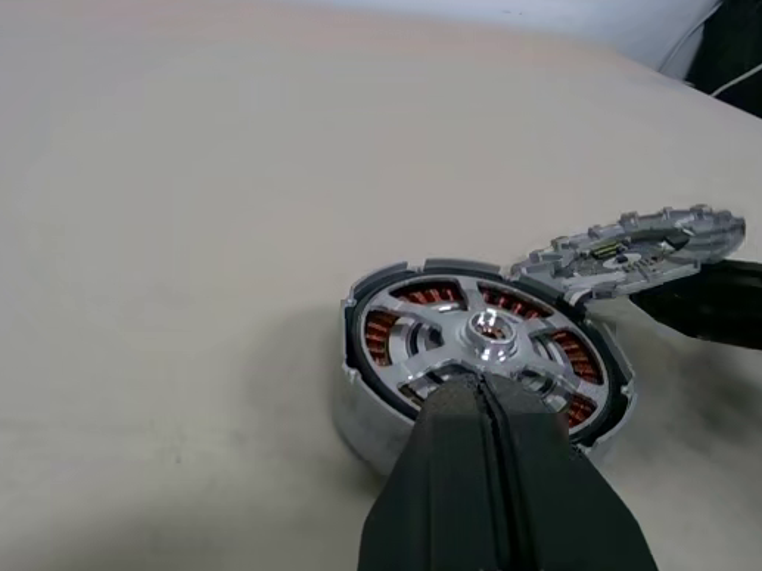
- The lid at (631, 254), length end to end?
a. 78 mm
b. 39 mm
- a. 78 mm
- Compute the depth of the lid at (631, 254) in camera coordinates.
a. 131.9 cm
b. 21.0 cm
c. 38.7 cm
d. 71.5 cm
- b. 21.0 cm
